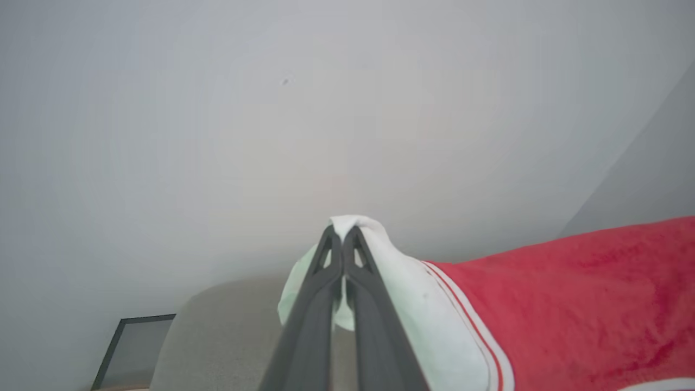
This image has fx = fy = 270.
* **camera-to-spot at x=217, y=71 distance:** 366 millimeters
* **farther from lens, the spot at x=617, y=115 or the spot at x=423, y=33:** the spot at x=617, y=115
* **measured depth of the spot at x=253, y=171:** 481 millimeters
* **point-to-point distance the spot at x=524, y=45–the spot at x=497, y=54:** 41 millimeters
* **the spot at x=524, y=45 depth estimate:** 379 millimeters
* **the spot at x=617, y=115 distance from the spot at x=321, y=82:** 546 millimeters
